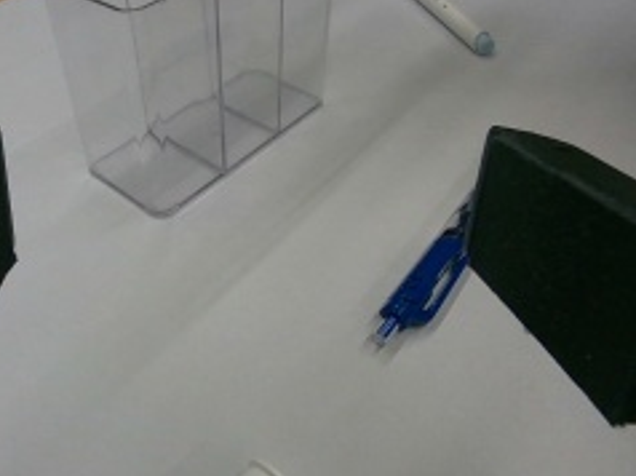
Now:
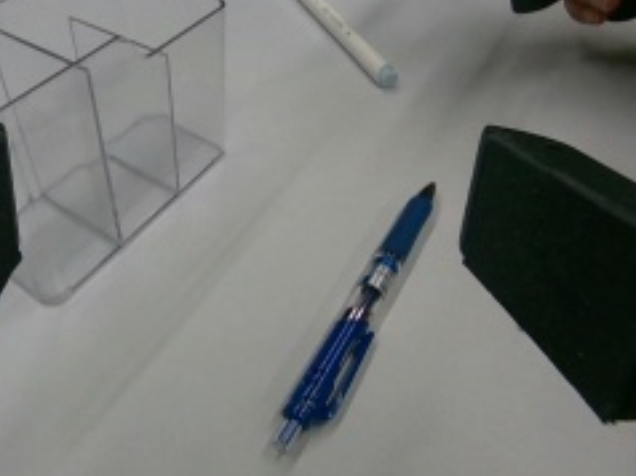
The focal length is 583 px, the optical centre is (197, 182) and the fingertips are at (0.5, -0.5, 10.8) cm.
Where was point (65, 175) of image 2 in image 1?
[177, 112]
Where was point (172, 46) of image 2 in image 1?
out of view
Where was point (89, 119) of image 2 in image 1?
[210, 37]
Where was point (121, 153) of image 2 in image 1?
[227, 98]
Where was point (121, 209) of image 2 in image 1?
[227, 142]
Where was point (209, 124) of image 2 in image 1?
[310, 78]
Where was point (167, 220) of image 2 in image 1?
[268, 155]
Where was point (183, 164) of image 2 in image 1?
[284, 110]
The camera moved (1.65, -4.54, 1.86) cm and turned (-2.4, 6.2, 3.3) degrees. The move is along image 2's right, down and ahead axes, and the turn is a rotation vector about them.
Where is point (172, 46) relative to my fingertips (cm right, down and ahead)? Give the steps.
In image 1: out of view, so can't triangulate
Depth by eye ≈ 23.4 cm
Right of the camera = (x − centre x) × depth ÷ focal length = (172 − 197) × 23.4 ÷ 583 = -1.0 cm
Down from the camera = (y − centre y) × depth ÷ focal length = (46 − 182) × 23.4 ÷ 583 = -5.5 cm
From the fingertips = (right, down, depth) − fingertips = (-1.0, -5.5, 23.4) − (0.5, -0.5, 10.8) = (-1.5, -5.0, 12.6) cm
Is that point where the fingertips would close? no
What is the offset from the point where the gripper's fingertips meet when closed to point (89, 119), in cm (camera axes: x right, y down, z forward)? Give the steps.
In image 1: (210, 37)
Lens distortion: small
Without the rotation = (210, 37) rotated by (2.4, -6.2, -3.3) degrees = (137, 11)
Disparity in y = 11 − 119 = -108 px
Pixels from centre = 11 − 182 = -171 px
Depth = (focal length × move down − pixels from centre × move ahead) ÷ disparity = (583 × (-4.54) − (-171) × 1.86) ÷ (-108) = (-2646.82 − (-318.06)) ÷ (-108) = -2328.76 ÷ (-108) = 21.6 cm
Right of the camera = (x − centre x) × depth ÷ focal length = (89 − 197) × 21.6 ÷ 583 = -4.0 cm
Down from the camera = (y − centre y) × depth ÷ focal length = (119 − 182) × 21.6 ÷ 583 = -2.3 cm
From the fingertips = (right, down, depth) − fingertips = (-4.0, -2.3, 21.6) − (0.5, -0.5, 10.8) = (-4.5, -1.8, 10.8) cm
Is that point where the fingertips would close? no
